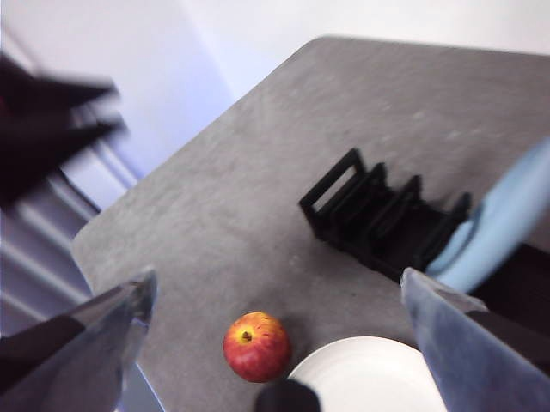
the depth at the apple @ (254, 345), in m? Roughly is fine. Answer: Its depth is about 0.42 m.
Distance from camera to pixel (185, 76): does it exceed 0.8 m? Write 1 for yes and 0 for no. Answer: 1
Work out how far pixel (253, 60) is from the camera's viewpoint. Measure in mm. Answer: Looks like 1320 mm.
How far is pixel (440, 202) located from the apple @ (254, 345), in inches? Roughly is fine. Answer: Around 12 in, point to point.
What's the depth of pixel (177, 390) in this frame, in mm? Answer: Estimated at 482 mm.
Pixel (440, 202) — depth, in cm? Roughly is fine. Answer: Estimated at 52 cm.
